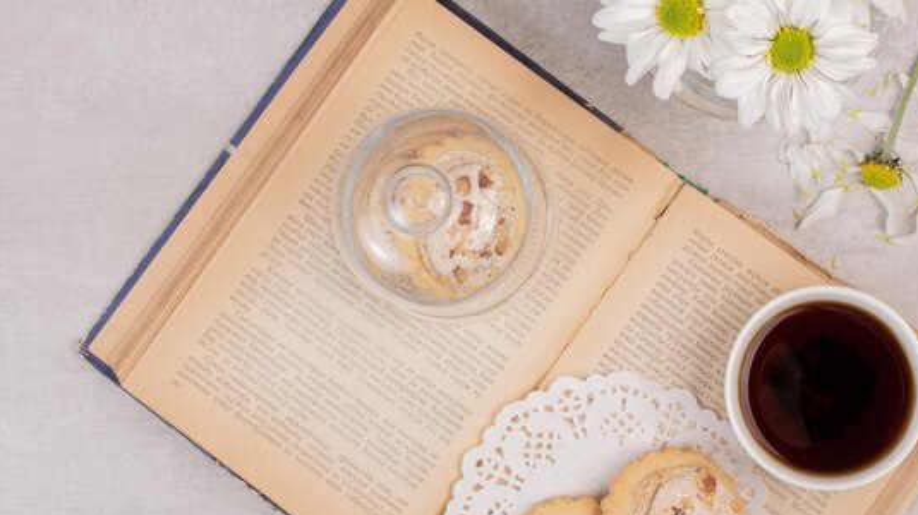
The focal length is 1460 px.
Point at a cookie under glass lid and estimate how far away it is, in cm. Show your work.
Location: (441, 213)
Endpoints: (352, 153), (531, 275)
Size in the image = √((531 - 352)² + (275 - 153)²) = 217 px
Real size ≈ 8.3 cm
Distance = focal length · real size / size in the image = 1460 · 8.3 / 217 = 55.8 cm
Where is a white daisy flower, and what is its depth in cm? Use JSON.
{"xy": [872, 177], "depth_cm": 59.2}
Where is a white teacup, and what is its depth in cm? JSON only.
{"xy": [917, 411], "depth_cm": 54.5}
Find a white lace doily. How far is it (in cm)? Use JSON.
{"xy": [585, 466], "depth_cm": 58.8}
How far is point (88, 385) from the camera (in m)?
0.622
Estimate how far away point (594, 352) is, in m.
0.587
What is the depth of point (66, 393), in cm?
62.4
